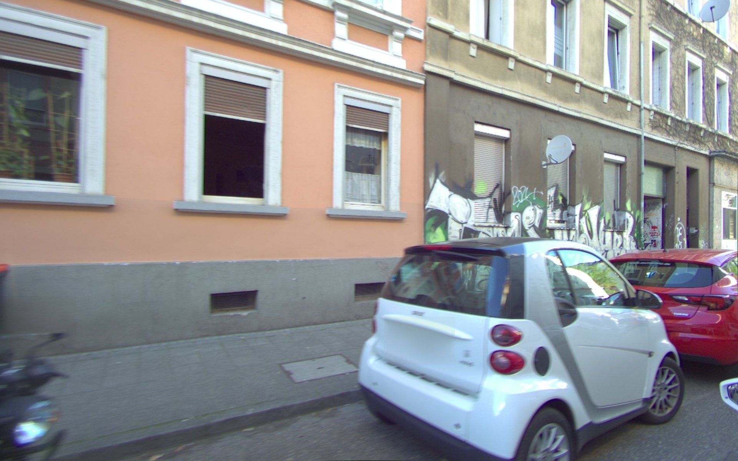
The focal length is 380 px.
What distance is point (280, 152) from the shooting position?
18.9ft

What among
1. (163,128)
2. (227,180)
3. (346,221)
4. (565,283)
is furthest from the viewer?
(227,180)

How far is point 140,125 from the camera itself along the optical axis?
15.8ft

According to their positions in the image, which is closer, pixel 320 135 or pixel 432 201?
pixel 320 135

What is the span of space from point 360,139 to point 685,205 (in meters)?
13.5

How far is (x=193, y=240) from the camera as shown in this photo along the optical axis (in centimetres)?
516

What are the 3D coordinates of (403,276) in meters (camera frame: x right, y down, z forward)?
(0.25, 0.33, 2.97)

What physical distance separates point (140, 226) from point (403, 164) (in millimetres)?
4281

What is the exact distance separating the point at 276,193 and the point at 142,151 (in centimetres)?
180

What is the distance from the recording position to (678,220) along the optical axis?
42.0 feet

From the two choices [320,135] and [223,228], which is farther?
[320,135]

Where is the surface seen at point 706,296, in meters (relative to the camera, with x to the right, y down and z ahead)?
(3.74, 0.68, 4.23)

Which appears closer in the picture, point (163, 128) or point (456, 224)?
point (163, 128)

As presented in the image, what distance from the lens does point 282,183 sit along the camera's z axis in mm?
5780

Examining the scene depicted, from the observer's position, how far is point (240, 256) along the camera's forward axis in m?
5.47

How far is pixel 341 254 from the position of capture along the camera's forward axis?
6.31 m

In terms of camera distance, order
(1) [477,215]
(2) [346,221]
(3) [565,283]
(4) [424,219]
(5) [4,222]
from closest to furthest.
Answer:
(3) [565,283]
(5) [4,222]
(2) [346,221]
(4) [424,219]
(1) [477,215]

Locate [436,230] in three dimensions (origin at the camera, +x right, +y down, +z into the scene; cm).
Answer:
(124, -5, 731)

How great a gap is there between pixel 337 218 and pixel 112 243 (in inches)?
122

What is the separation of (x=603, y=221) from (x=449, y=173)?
6078 millimetres

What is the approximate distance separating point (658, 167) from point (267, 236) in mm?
13259

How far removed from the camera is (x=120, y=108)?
15.5 feet

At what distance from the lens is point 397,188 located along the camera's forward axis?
690cm
